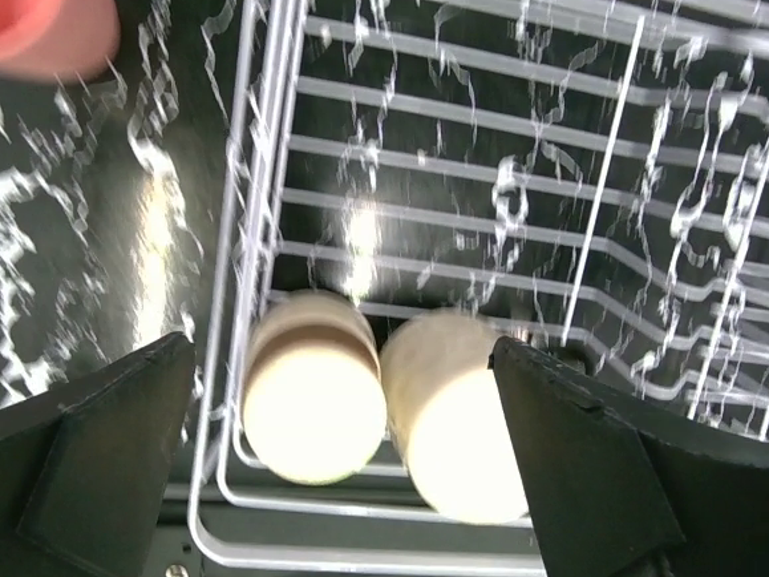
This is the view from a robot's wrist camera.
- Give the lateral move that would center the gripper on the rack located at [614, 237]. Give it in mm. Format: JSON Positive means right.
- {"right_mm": 176}
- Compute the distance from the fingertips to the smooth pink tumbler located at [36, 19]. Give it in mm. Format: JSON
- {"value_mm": 167}
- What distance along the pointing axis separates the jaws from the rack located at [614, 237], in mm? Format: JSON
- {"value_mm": 166}
